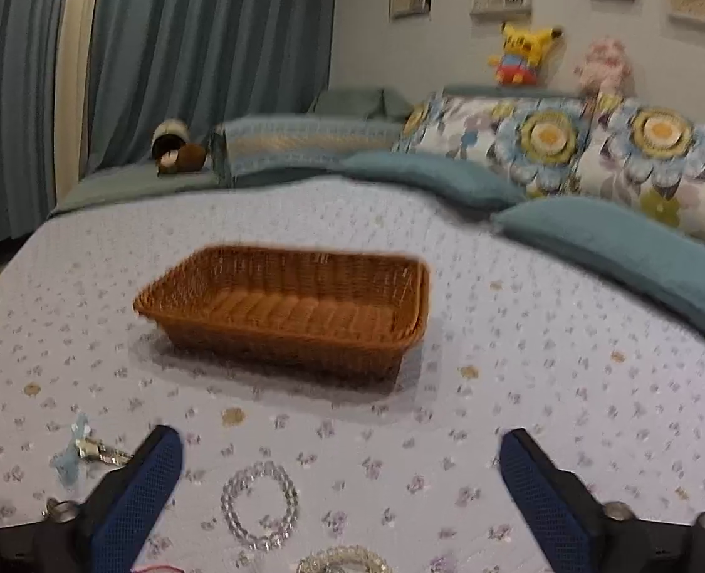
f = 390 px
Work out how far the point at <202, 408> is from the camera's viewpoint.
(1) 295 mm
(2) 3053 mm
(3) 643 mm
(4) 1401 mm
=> 1
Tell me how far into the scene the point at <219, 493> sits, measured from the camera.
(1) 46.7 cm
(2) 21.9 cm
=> 2
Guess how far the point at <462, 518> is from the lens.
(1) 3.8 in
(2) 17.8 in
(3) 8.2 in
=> 3
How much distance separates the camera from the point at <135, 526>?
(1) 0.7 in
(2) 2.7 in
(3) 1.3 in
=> 2
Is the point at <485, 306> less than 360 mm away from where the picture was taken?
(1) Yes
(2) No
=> 2
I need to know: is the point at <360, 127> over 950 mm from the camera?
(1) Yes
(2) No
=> 1
